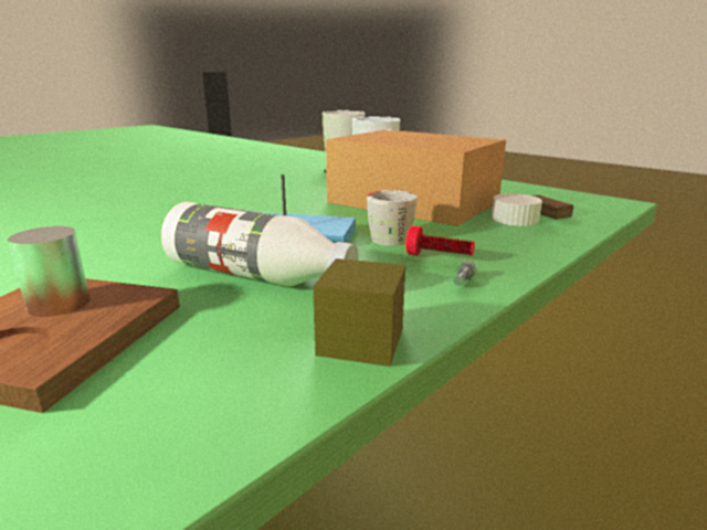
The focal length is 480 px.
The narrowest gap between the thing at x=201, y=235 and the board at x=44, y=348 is 5.1 centimetres.
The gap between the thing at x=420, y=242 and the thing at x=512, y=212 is 14.3 centimetres.
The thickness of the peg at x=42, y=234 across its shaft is 4.1 centimetres.
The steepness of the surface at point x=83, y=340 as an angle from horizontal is 0°.
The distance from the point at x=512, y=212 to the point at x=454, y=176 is 8.7 centimetres.
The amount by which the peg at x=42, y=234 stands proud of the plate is 5.4 centimetres.
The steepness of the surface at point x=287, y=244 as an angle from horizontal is 59°.
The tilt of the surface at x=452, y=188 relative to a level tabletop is 90°.
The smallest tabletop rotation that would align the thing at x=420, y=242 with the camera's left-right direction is 23°.
